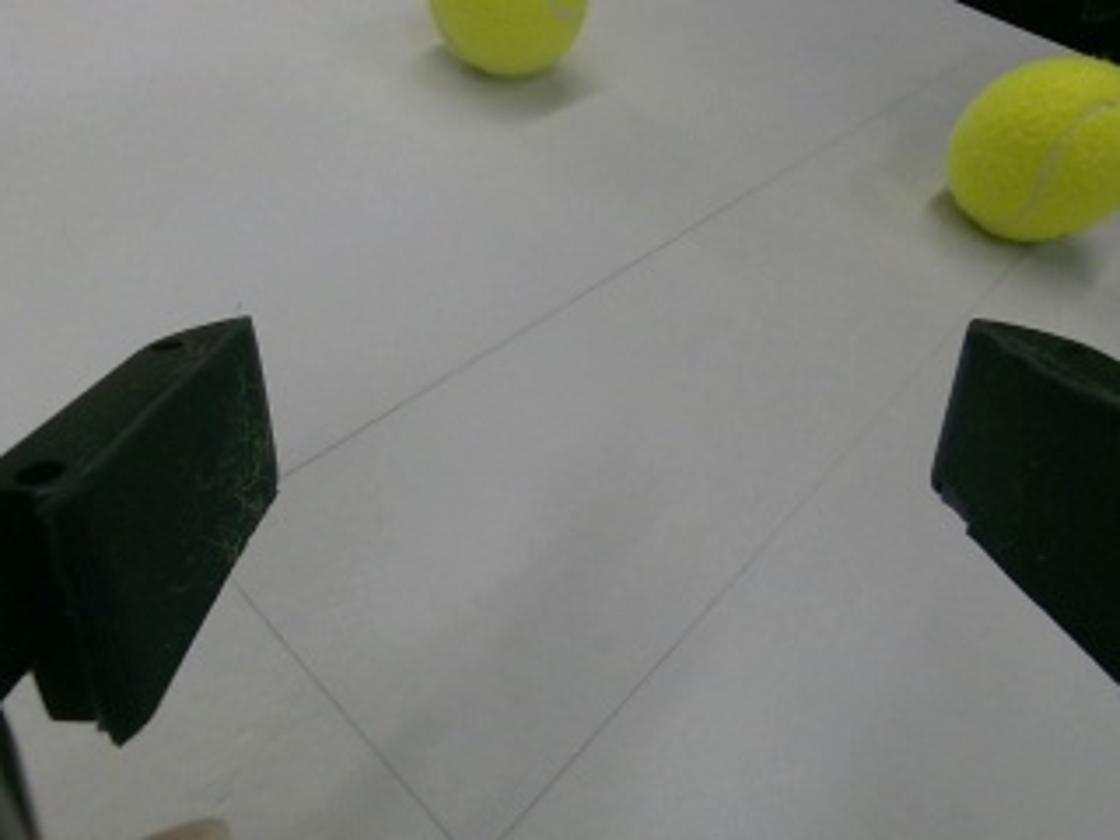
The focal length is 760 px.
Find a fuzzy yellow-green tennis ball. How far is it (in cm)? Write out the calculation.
Pixel: (1055, 131)
Opposite edges: (1053, 57), (1053, 236)
Apparent size = 236 - 57 = 179 px
Real size: about 6.3 cm
Depth = focal length * real size / apparent size = 760 * 6.3 / 179 = 26.7 cm
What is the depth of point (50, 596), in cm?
6.4
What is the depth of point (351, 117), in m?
0.284
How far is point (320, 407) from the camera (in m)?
0.194
